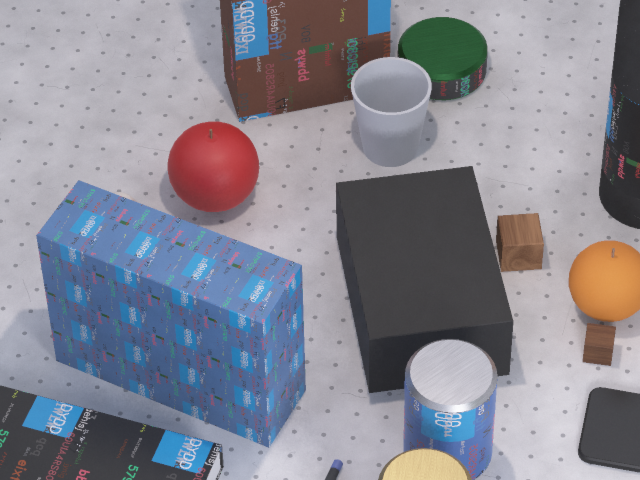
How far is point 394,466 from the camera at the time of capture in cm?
184.8

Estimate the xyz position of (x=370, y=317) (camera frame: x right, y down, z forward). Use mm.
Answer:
(42, 65, 1990)

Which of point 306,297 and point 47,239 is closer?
point 47,239

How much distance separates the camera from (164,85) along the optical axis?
2.275 metres

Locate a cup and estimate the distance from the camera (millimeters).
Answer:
(391, 108), 2216 millimeters

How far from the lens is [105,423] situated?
1975mm

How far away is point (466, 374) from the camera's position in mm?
1906

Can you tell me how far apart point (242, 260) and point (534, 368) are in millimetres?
296

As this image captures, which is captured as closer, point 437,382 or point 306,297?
point 437,382

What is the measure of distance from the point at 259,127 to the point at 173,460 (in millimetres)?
410

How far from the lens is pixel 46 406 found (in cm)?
198.8

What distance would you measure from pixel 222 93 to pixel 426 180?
271 mm

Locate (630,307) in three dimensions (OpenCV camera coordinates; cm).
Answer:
(26.6, 5.8, 204.4)

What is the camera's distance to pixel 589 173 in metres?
2.193

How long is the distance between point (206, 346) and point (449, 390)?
0.201 m

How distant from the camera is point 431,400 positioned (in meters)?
1.889

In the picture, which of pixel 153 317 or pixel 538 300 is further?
pixel 538 300

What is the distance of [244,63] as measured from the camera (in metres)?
2.185

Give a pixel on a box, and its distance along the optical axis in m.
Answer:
[174,312], 1.917 m
